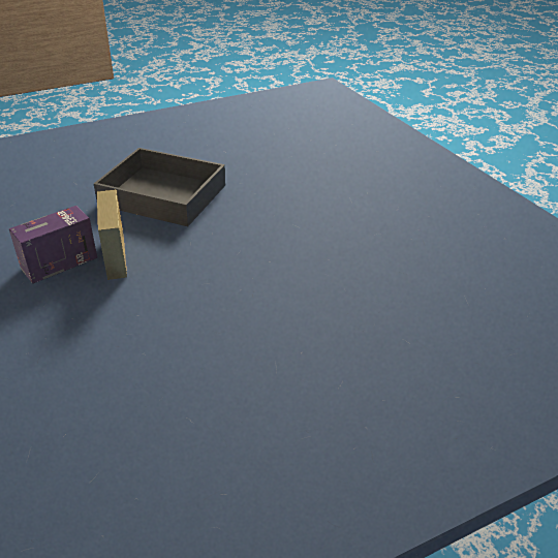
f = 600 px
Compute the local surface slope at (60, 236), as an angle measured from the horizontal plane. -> about 89°
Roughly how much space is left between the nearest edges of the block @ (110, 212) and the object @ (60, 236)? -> about 1.3 centimetres
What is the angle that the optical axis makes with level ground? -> about 38°
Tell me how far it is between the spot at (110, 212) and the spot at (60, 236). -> about 7.5 centimetres
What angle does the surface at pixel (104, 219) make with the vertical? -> about 90°
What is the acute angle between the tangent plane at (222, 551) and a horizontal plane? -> about 0°
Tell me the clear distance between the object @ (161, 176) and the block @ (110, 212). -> about 6.4 centimetres
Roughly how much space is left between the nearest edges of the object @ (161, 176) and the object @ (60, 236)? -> about 10.2 centimetres
